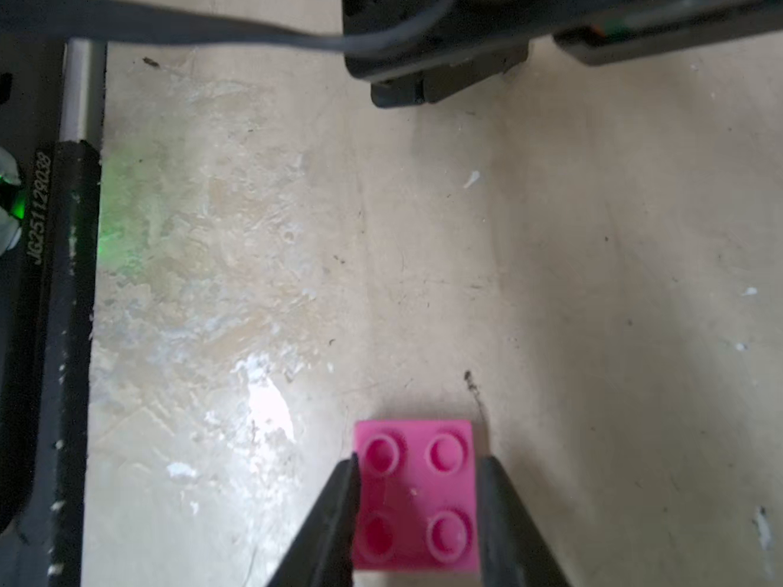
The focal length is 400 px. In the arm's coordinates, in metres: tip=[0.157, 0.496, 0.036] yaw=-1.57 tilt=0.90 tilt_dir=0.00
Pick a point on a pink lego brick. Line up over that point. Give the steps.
Pink lego brick: pixel (416, 496)
Where the gripper would land: (415, 480)
Offset right in the image ≈ 0.000 m
Offset up in the image ≈ -0.003 m
Image right, in the arm's axes = (cos(yaw), sin(yaw)) = (cos(-1.57), sin(-1.57)) = (0.001, -1.000)
Image up, in the arm's axes = (-sin(yaw), cos(yaw)) = (1.000, 0.001)
Move = offset right × image right + offset up × image up = 0.000 × (0.001, -1.000) + (-0.003) × (1.000, 0.001) = (-0.003, 0.000) m
Target = tip + move = (0.157, 0.496) + (-0.003, 0.000) = (0.154, 0.496) m
Length of the move = √((-0.003)² + 0.000²) = 0.003 m
Lined up to begin with (within 0.02 m)? 0.003 < 0.02, so yes
